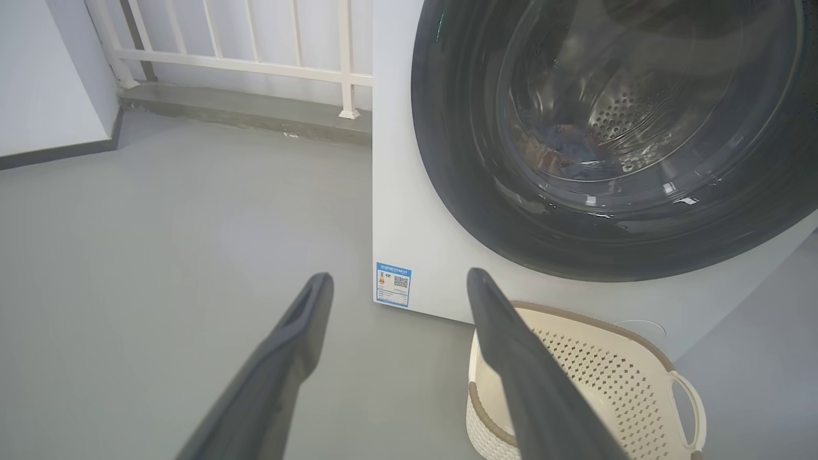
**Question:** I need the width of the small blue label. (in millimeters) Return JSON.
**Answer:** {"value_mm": 69}

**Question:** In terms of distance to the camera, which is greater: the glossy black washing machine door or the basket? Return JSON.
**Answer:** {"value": "basket"}

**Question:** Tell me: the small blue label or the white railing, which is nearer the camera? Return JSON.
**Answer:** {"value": "small blue label"}

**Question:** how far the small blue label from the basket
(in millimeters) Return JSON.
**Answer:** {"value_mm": 410}

